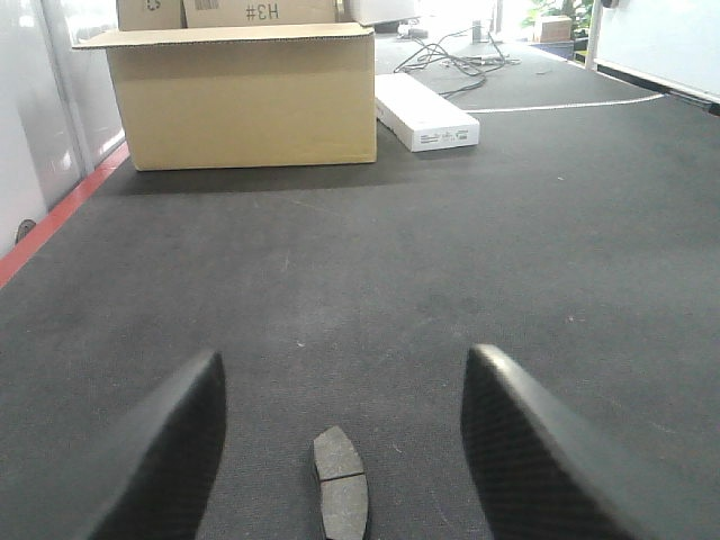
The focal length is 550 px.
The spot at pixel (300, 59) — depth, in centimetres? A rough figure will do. 94 cm or so.
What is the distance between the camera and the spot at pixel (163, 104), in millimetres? Close to 978 mm.
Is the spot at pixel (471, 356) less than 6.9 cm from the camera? No
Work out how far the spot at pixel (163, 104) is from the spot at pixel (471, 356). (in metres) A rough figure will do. Around 0.97 m, point to point.
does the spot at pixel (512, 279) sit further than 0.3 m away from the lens Yes
